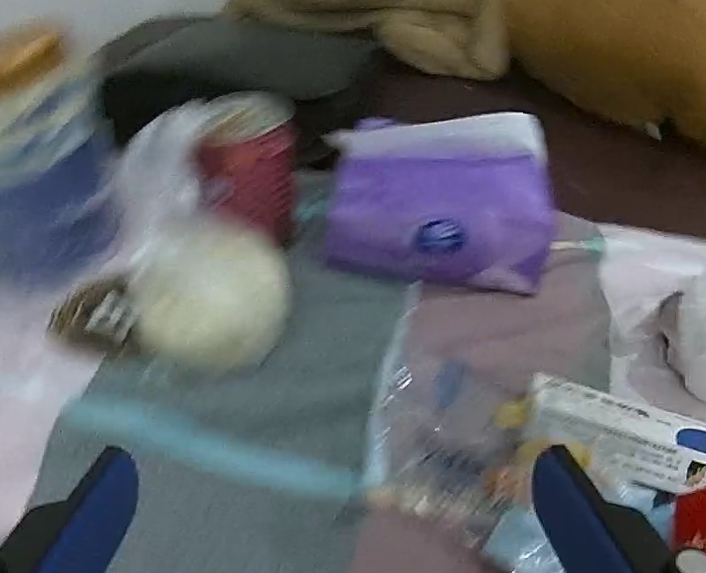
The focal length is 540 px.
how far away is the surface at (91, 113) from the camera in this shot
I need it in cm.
28.9cm
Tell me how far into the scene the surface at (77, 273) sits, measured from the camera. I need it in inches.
12.6in
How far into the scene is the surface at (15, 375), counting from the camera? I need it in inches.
9.8in
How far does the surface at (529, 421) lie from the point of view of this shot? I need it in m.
0.228m
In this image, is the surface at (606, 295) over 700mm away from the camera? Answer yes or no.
no
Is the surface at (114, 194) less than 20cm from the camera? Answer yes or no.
no
